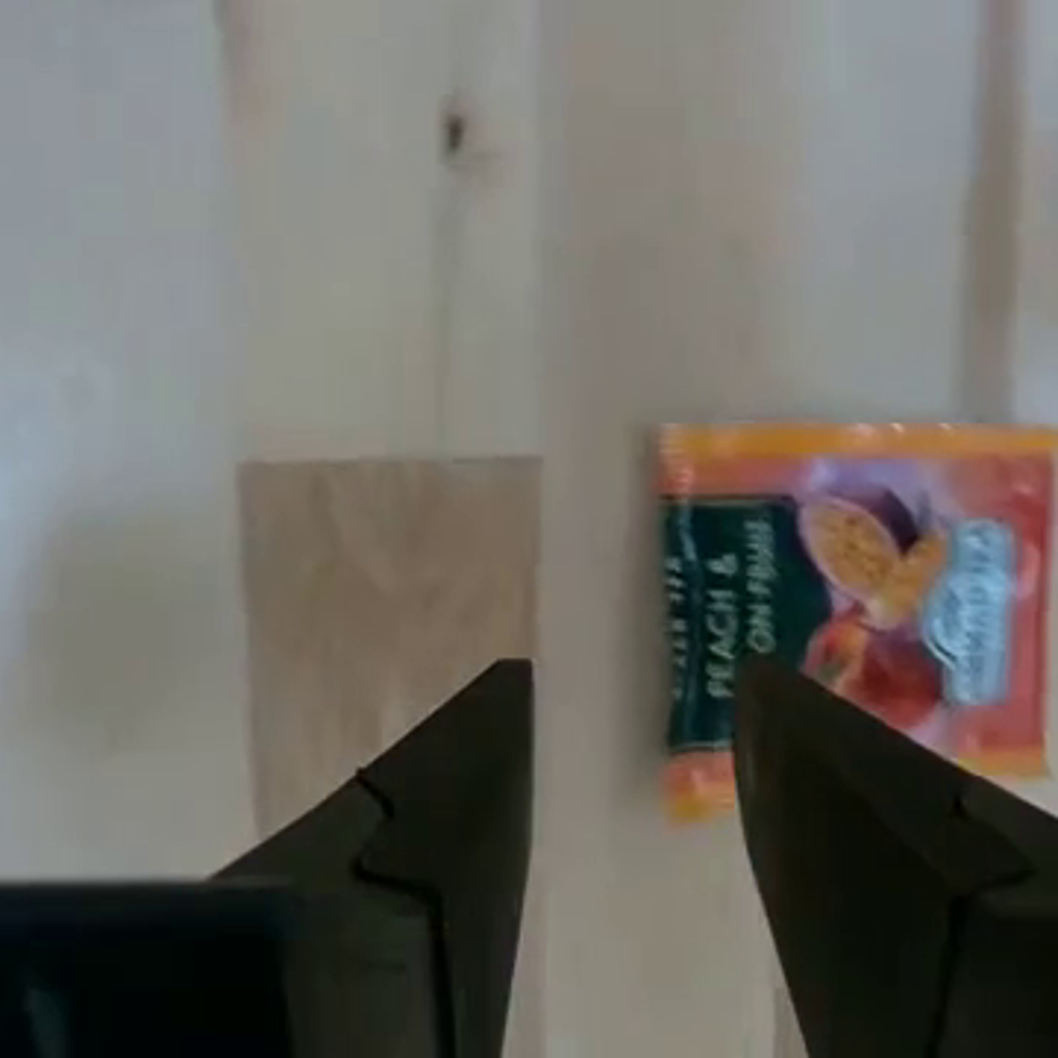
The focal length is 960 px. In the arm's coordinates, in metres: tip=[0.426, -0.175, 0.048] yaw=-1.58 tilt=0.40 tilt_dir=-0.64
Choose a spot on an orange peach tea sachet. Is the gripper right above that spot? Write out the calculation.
Orange peach tea sachet: at (856, 533)
Where the gripper would land: (545, 649)
Offset right in the picture ≈ 0.054 m
Offset up in the picture ≈ 0.018 m
Picture right, in the arm's axes = (cos(yaw), sin(yaw)) = (cos(-1.58), sin(-1.58)) = (-0.009, -1.000)
Picture up, in the arm's axes = (-sin(yaw), cos(yaw)) = (1.000, -0.009)
Move = offset right * picture right + offset up * picture up = 0.054 * (-0.009, -1.000) + 0.018 * (1.000, -0.009) = (0.018, -0.054) m
Target = tip + move = (0.426, -0.175) + (0.018, -0.054) = (0.444, -0.229) m
Length of the move = sqrt(0.018^2 + (-0.054)^2) = 0.057 m
Lined up (within 0.02 m)? 0.057 >= 0.02, so no
